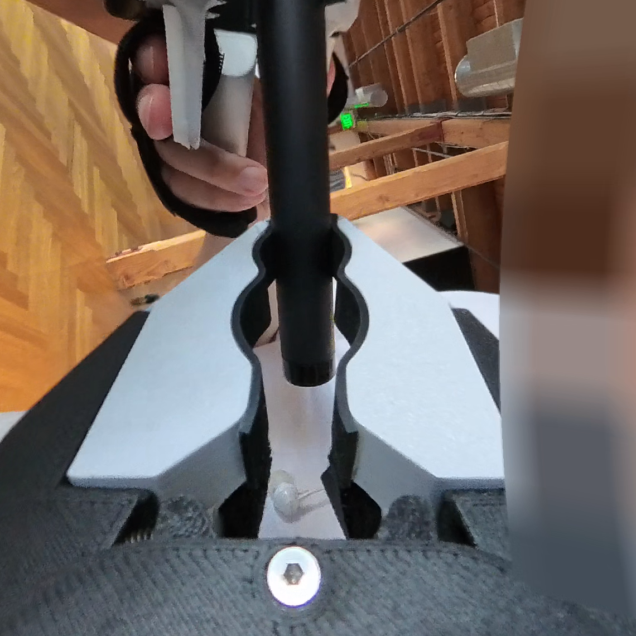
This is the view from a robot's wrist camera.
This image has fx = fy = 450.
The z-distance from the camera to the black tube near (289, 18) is 0.10 m.
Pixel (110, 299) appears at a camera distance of 2.65 m.
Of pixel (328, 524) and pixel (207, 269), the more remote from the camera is pixel (328, 524).
